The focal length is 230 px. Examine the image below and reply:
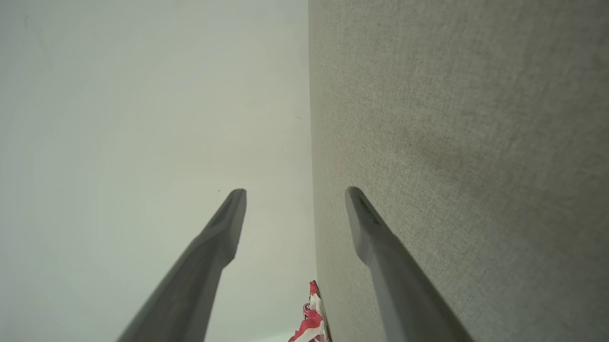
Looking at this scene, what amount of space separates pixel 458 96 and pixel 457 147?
0.088 ft

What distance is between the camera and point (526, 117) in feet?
0.30

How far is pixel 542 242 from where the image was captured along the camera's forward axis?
0.303 ft

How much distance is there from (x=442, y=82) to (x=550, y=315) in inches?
4.77

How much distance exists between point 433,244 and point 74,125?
0.65 meters

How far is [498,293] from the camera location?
0.11 m

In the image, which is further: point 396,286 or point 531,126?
point 531,126

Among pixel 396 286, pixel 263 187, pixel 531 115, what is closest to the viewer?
pixel 396 286

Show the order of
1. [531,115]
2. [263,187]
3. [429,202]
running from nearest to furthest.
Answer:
[531,115]
[429,202]
[263,187]

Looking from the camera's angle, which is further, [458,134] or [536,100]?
[458,134]

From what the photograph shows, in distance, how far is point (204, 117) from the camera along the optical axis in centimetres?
49.1

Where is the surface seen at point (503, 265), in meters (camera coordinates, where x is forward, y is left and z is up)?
(0.111, -0.096, -0.037)

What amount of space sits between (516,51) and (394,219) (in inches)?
5.15

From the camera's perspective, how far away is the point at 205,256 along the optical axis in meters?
0.07

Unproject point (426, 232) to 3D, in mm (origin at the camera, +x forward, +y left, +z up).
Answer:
(160, -83, -30)

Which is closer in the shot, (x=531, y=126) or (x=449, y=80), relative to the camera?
(x=531, y=126)

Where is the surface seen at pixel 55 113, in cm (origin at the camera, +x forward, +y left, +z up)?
(44.0, 49.4, 15.0)

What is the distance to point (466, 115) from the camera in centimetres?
11.7

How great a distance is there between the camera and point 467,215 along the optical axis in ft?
0.41

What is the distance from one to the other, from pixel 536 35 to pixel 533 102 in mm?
24

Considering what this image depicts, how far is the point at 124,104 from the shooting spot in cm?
45.3

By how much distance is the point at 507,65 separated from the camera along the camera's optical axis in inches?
3.72

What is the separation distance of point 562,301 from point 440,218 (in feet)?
0.22
